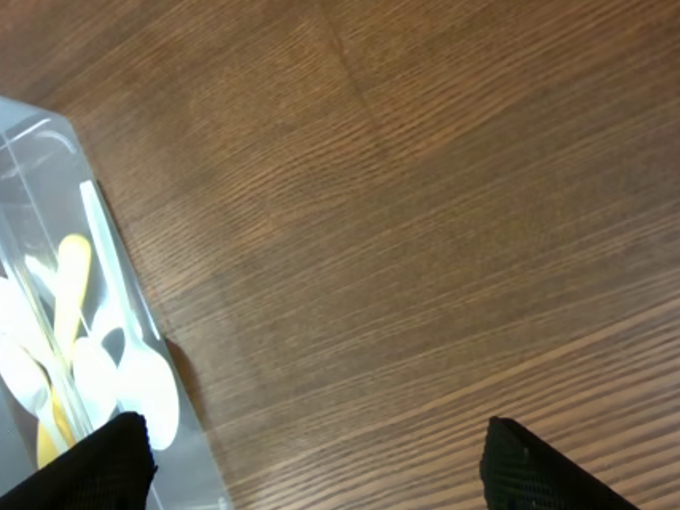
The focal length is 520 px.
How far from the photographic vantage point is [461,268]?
0.275 metres

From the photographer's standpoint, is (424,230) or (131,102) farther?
(131,102)

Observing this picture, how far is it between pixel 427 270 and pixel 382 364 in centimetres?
5.8

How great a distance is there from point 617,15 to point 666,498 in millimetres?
238

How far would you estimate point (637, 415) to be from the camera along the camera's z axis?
0.264 m

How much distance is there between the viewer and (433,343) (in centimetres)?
28.1

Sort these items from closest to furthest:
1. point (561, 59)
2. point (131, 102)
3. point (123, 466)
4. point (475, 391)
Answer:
point (123, 466) < point (561, 59) < point (475, 391) < point (131, 102)

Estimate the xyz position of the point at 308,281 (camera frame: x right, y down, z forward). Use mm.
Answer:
(-18, 15, 292)

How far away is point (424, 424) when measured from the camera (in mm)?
285

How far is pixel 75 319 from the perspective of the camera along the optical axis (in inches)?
12.22

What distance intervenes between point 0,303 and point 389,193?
26.3 cm

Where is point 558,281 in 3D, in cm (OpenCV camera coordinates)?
(11.0, 1.3, 26.6)

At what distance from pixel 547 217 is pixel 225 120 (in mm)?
183

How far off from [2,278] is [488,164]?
314 mm

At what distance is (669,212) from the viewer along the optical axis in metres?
0.254

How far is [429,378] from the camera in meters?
0.283

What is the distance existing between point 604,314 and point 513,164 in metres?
0.087

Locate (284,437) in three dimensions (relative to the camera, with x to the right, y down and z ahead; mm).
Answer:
(-33, 107, 302)

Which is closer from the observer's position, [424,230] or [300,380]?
[424,230]

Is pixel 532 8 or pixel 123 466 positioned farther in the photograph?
pixel 532 8

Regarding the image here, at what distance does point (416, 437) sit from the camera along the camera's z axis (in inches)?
11.30

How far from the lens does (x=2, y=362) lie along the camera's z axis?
32.4cm

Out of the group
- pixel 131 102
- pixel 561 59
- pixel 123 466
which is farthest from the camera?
pixel 131 102
